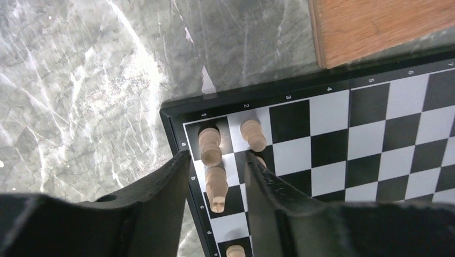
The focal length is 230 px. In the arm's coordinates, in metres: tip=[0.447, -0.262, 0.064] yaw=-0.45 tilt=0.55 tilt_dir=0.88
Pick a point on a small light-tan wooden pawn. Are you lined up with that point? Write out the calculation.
Small light-tan wooden pawn: pixel (250, 128)
Going straight down, the gripper lands at: (216, 153)
Offset right in the picture: about 0.025 m
Offset up in the picture: about 0.012 m
Picture right, in the arm's axes = (cos(yaw), sin(yaw)) = (cos(-0.45), sin(-0.45)) = (0.900, -0.435)
Picture up, in the arm's axes = (-sin(yaw), cos(yaw)) = (0.435, 0.900)
Move = offset right * picture right + offset up * picture up = 0.025 * (0.900, -0.435) + 0.012 * (0.435, 0.900) = (0.028, 0.000) m
Goal = tip + move = (0.447, -0.262) + (0.028, 0.000) = (0.475, -0.262) m
Distance to move = sqrt(0.028^2 + 0.000^2) = 0.028 m
Lined up (within 0.02 m)? 0.028 >= 0.02, so no
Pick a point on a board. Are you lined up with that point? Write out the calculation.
Board: pixel (359, 129)
Going straight down, the gripper lands at: (216, 153)
Offset right in the picture: about 0.119 m
Offset up in the picture: about 0.003 m
Picture right, in the arm's axes = (cos(yaw), sin(yaw)) = (cos(-0.45), sin(-0.45)) = (0.900, -0.435)
Picture up, in the arm's axes = (-sin(yaw), cos(yaw)) = (0.435, 0.900)
Move = offset right * picture right + offset up * picture up = 0.119 * (0.900, -0.435) + 0.003 * (0.435, 0.900) = (0.108, -0.049) m
Goal = tip + move = (0.447, -0.262) + (0.108, -0.049) = (0.555, -0.311) m
Distance to move = sqrt(0.108^2 + (-0.049)^2) = 0.119 m
Lined up (within 0.02 m)? 0.119 >= 0.02, so no
